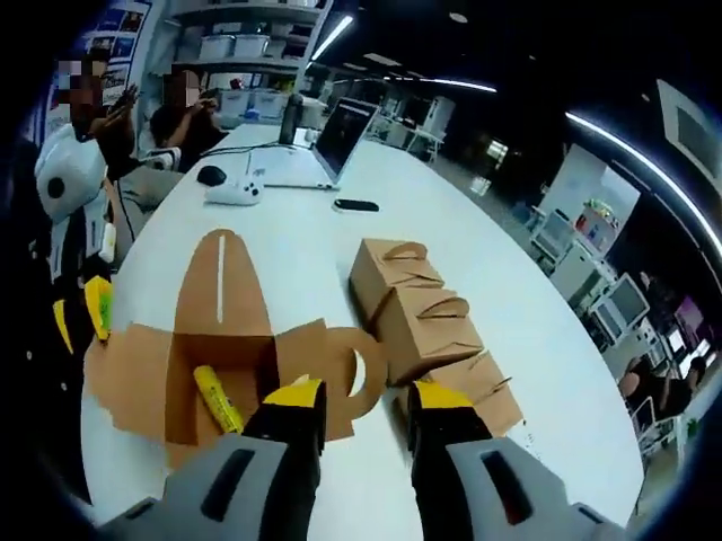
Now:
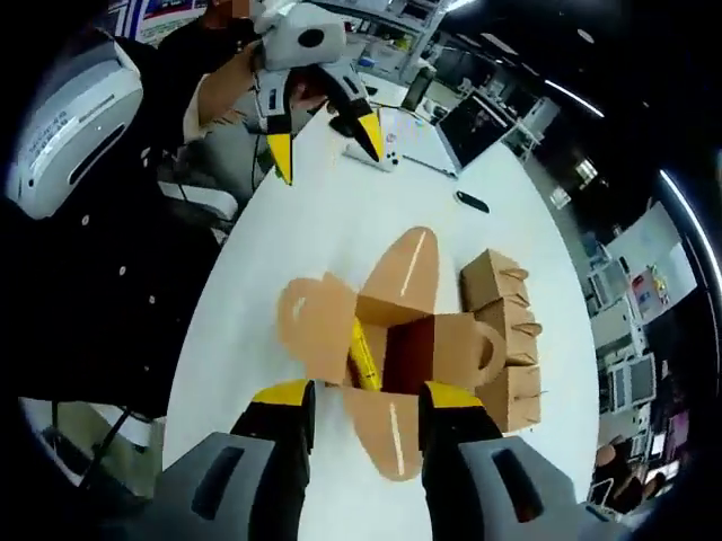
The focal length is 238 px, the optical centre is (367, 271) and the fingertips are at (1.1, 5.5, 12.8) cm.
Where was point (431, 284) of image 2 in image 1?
[252, 297]
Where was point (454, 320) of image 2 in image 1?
[297, 336]
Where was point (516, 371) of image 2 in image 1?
[448, 371]
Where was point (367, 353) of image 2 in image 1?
[223, 405]
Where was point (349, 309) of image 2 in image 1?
[162, 354]
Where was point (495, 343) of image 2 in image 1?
[366, 347]
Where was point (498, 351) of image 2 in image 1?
[370, 359]
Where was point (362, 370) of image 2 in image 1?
[224, 426]
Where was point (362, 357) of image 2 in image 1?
[219, 411]
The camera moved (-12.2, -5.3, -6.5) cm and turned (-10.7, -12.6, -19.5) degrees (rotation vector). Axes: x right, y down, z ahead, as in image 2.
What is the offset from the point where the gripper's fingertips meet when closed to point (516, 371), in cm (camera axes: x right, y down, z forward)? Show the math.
Same point in image 1: (448, 371)
Lens distortion: too large to triangulate
Depth ≈ 26.8 cm
Right of the camera ≈ 21.2 cm
Down from the camera ≈ 14.2 cm
From the fingertips = (right, down, depth) - fingertips = (21.2, 14.2, 26.8) - (1.1, 5.5, 12.8) = (20.1, 8.7, 14.0) cm
Would the fingertips close on that exact spot? no
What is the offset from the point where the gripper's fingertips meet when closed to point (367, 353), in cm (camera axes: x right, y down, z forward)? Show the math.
Same point in image 1: (223, 405)
Lens distortion: too large to triangulate
Depth ≈ 27.5 cm
Right of the camera ≈ 0.0 cm
Down from the camera ≈ 9.9 cm
From the fingertips = (right, down, depth) - fingertips = (0.0, 9.9, 27.5) - (1.1, 5.5, 12.8) = (-1.1, 4.4, 14.7) cm
Would the fingertips close on that exact spot? no
